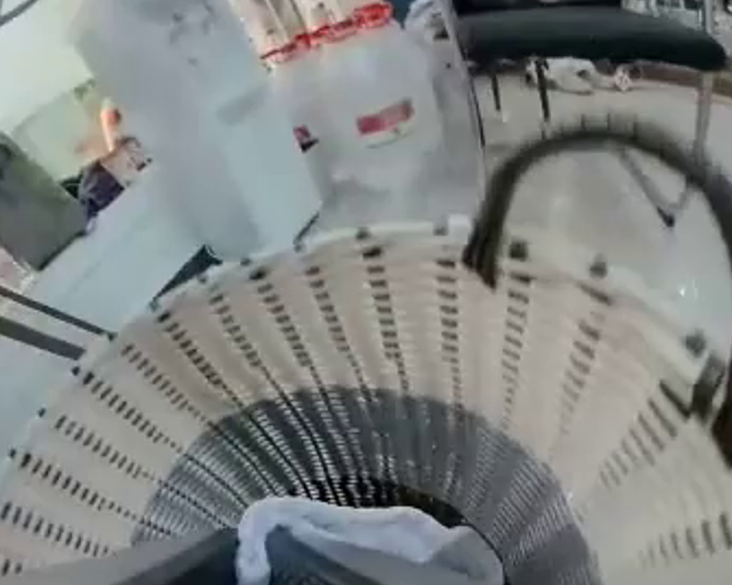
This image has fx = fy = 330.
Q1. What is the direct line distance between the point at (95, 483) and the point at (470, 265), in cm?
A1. 30.6cm.

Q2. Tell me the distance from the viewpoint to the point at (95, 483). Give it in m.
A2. 0.172m.

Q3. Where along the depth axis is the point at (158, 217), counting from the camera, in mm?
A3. 861mm.

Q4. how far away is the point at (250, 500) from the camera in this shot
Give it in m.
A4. 0.312m.

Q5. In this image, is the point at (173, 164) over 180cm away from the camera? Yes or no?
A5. No.

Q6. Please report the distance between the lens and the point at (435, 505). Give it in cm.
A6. 31.4cm.

